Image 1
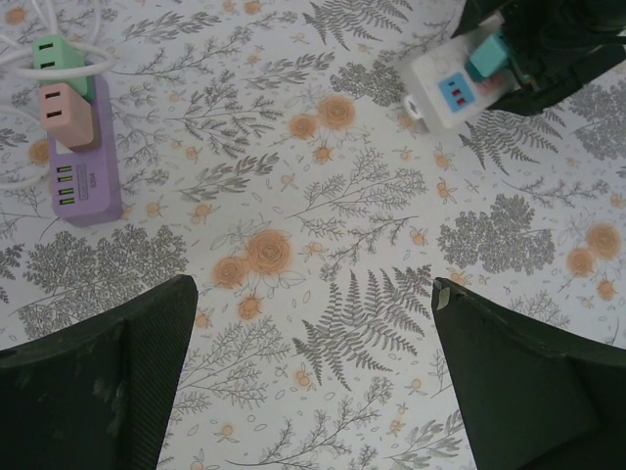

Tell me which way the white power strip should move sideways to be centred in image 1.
Left

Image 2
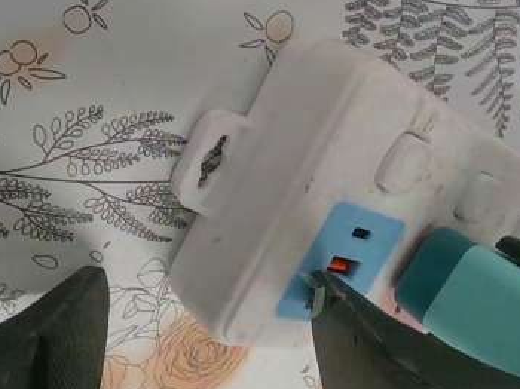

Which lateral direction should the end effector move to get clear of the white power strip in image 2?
Left

